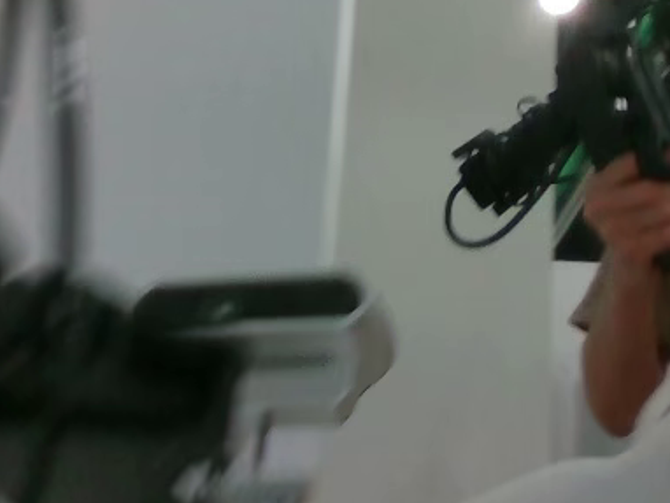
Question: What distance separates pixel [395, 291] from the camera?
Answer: Pixel [395, 291] sits about 1.9 metres away.

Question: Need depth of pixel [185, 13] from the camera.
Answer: Roughly 0.9 metres.

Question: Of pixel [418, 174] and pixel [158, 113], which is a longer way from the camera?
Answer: Looks like pixel [418, 174].

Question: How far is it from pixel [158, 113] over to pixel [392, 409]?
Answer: Around 1.0 metres, point to point.

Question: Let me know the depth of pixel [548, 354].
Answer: Maybe 1.8 metres.

